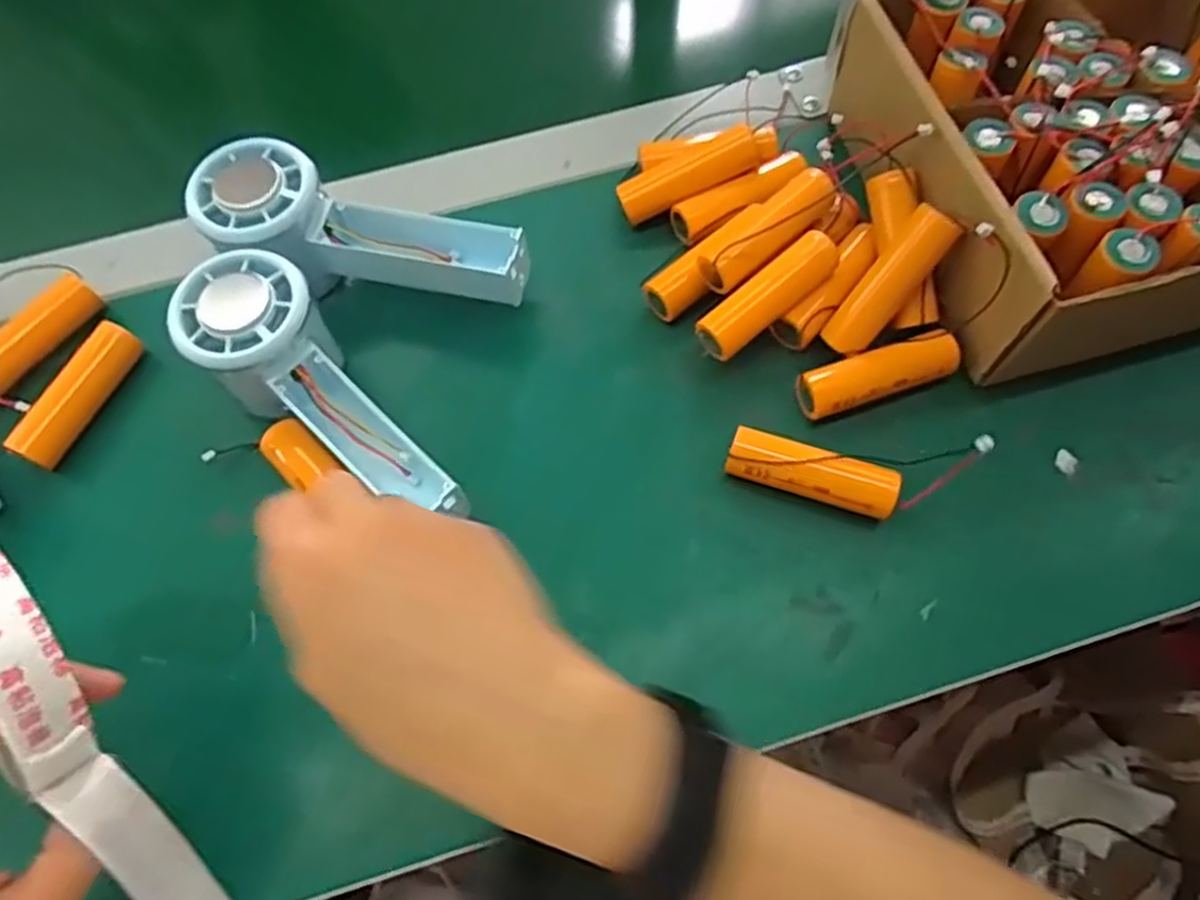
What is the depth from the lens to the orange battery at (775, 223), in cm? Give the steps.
Edge pixels: (704, 277), (830, 175)
Real span parallel to the image plane ~ 7.6 cm
Span in the image = sqrt((830 - 704)**2 + (277 - 175)**2) = 162 px
Focal length ~ 780 px
Depth = focal length * real span / span in the image = 780 * 7.6 / 162 = 36.6 cm
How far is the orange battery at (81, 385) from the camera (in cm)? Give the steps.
Edge pixels: (126, 329), (25, 460)
Real span parallel to the image plane ~ 7.7 cm
Span in the image = sqrt((126 - 25)**2 + (460 - 329)**2) = 165 px
Depth = focal length * real span / span in the image = 780 * 7.7 / 165 = 36.4 cm
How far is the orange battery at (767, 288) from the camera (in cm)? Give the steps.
Edge pixels: (703, 348), (833, 241)
Real span parallel to the image plane ~ 7.6 cm
Span in the image = sqrt((833 - 703)**2 + (348 - 241)**2) = 168 px
Depth = focal length * real span / span in the image = 780 * 7.6 / 168 = 35.3 cm
